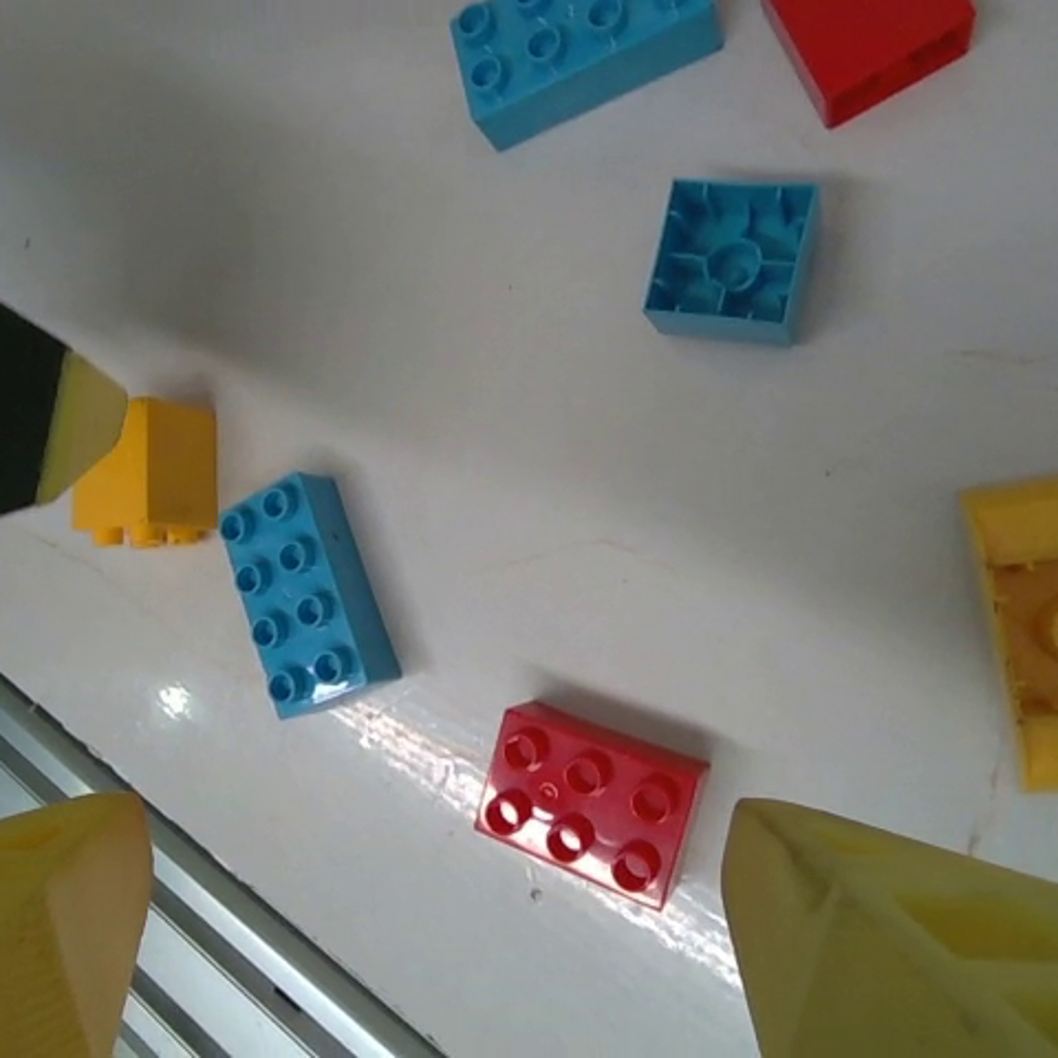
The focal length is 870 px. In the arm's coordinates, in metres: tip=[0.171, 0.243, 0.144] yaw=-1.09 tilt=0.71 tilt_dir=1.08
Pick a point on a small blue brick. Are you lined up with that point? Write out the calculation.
Small blue brick: pixel (300, 574)
Going straight down, the gripper lands at: (670, 714)
Gap right in the image ≈ -0.097 m
Gap up in the image ≈ 0.035 m
Image right, in the arm's axes = (cos(yaw), sin(yaw)) = (cos(-1.09), sin(-1.09)) = (0.462, -0.887)
Image up, in the arm's axes = (-sin(yaw), cos(yaw)) = (0.887, 0.462)
Move = gap right * image right + gap up * image up = -0.097 * (0.462, -0.887) + 0.035 * (0.887, 0.462) = (-0.014, 0.102) m
New position = tip + move = (0.171, 0.243) + (-0.014, 0.102) = (0.157, 0.345) m
Length of the move = sqrt((-0.014)^2 + 0.102^2) = 0.103 m
Lined up (within 0.02 m)? 0.103 >= 0.02, so no
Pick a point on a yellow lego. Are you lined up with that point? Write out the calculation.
Yellow lego: pixel (153, 494)
Going straight down, the gripper lands at: (670, 714)
Gap right in the image ≈ -0.143 m
Gap up in the image ≈ 0.059 m
Image right, in the arm's axes = (cos(yaw), sin(yaw)) = (cos(-1.09), sin(-1.09)) = (0.462, -0.887)
Image up, in the arm's axes = (-sin(yaw), cos(yaw)) = (0.887, 0.462)
Move = gap right * image right + gap up * image up = -0.143 * (0.462, -0.887) + 0.059 * (0.887, 0.462) = (-0.014, 0.154) m
New position = tip + move = (0.171, 0.243) + (-0.014, 0.154) = (0.157, 0.397) m
Length of the move = sqrt((-0.014)^2 + 0.154^2) = 0.155 m
Lined up (within 0.02 m)? 0.155 >= 0.02, so no
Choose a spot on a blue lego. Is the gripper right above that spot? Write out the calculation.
Blue lego: pixel (541, 60)
Going straight down, the gripper lands at: (670, 714)
Gap right in the image ≈ -0.022 m
Gap up in the image ≈ 0.161 m
Image right, in the arm's axes = (cos(yaw), sin(yaw)) = (cos(-1.09), sin(-1.09)) = (0.462, -0.887)
Image up, in the arm's axes = (-sin(yaw), cos(yaw)) = (0.887, 0.462)
Move = gap right * image right + gap up * image up = -0.022 * (0.462, -0.887) + 0.161 * (0.887, 0.462) = (0.133, 0.094) m
New position = tip + move = (0.171, 0.243) + (0.133, 0.094) = (0.304, 0.337) m
Length of the move = sqrt(0.133^2 + 0.094^2) = 0.163 m
Lined up (within 0.02 m)? 0.163 >= 0.02, so no
